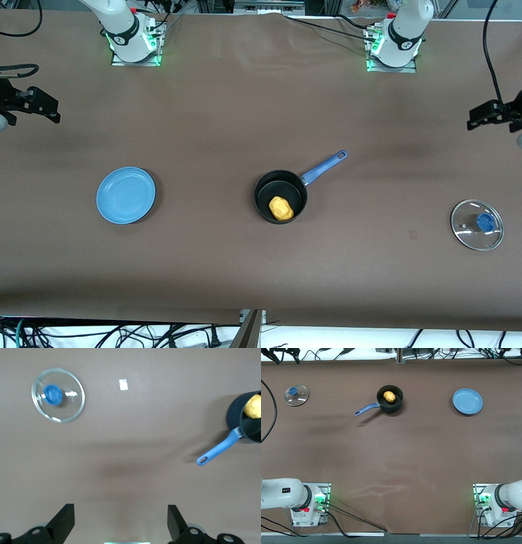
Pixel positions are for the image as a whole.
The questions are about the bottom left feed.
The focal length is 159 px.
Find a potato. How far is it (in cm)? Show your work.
Pixel: (253, 406)
Edge pixels: (252, 397), (252, 418)
Apparent size = 418 − 397 = 21 px
Physical size ≈ 7.1 cm
Depth = focal length × physical size ÷ apparent size = 159 × 7.1 ÷ 21 = 53.8 cm
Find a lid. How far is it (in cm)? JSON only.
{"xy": [58, 395], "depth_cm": 48.0}
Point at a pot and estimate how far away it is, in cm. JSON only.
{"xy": [246, 419], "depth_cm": 55.3}
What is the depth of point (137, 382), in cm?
52.4
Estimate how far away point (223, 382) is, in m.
0.531
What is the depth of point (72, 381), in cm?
51.8
